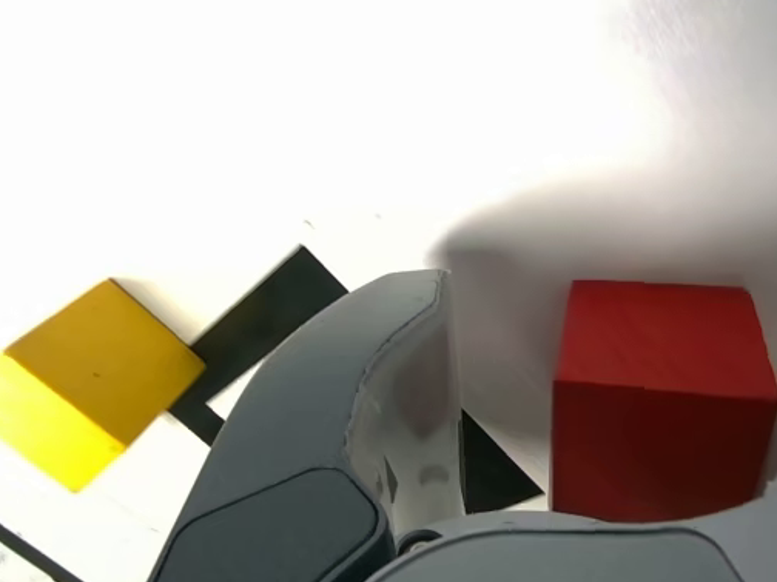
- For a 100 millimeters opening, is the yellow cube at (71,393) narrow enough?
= yes
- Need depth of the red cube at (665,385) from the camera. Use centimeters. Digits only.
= 10.6
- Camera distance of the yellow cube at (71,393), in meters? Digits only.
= 0.161
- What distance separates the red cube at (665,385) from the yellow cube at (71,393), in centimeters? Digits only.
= 15.0
